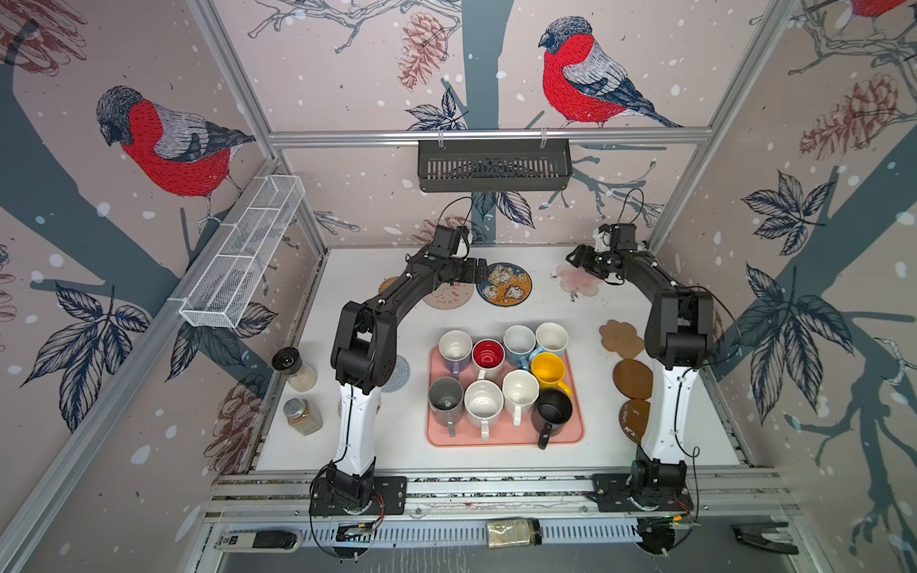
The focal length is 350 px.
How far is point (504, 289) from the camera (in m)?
1.110
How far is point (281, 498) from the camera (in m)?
0.756
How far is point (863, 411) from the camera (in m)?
0.584
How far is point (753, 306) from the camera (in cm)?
81.5
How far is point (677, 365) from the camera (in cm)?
62.7
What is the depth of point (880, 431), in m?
0.564
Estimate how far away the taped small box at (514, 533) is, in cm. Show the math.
Edge pixels: (485, 533), (542, 533)
Physical size: about 11.0 cm
Apparent size = 542 - 485 = 57 px
Depth = focal length * physical size / apparent size = 350 * 11.0 / 57 = 67.5 cm
